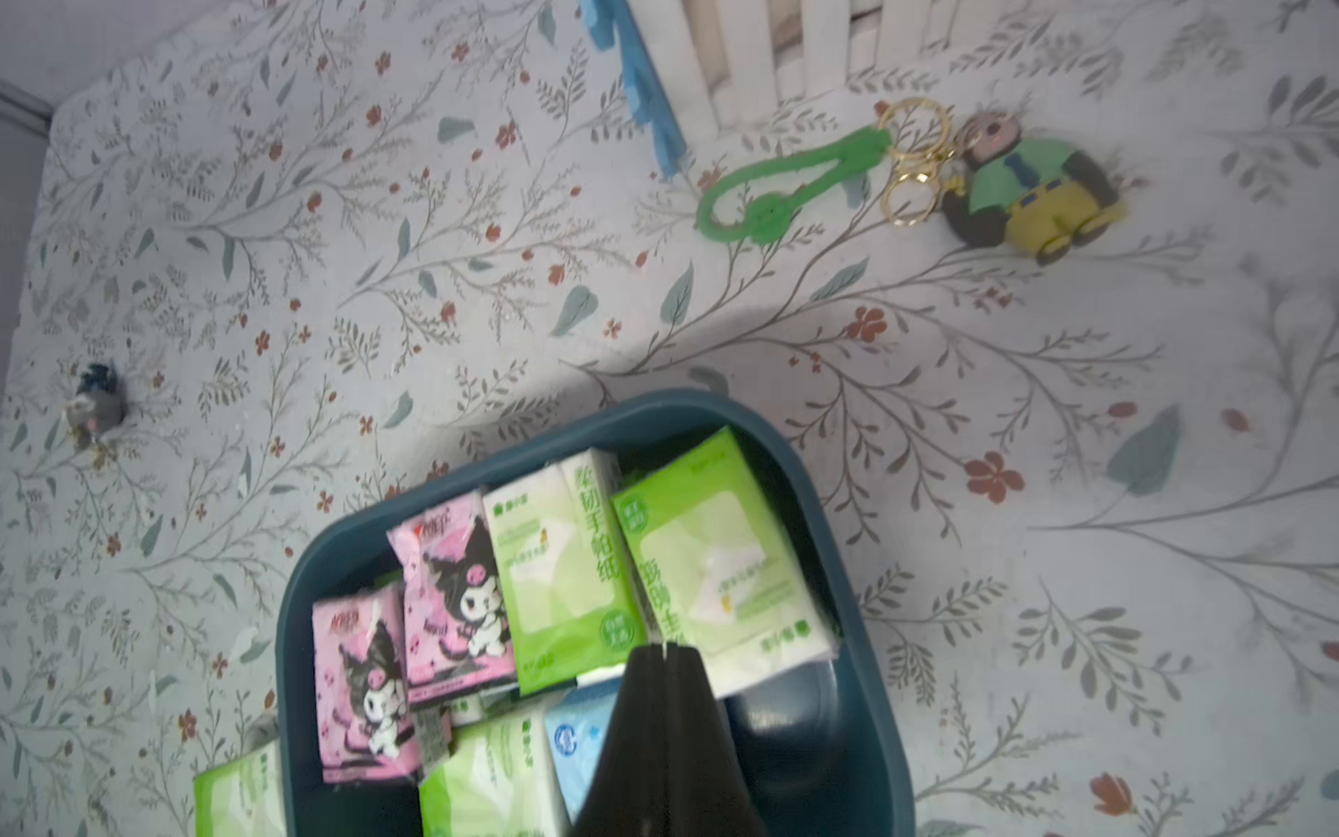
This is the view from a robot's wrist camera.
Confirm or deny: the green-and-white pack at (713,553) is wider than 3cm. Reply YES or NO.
YES
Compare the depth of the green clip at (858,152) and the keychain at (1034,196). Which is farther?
The green clip is the farther one.
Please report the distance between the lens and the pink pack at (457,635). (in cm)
Depth: 18.3cm.
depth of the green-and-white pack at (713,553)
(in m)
The camera is 0.157m from the green-and-white pack at (713,553).
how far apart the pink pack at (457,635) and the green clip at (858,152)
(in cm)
Best guess: 25.7cm.
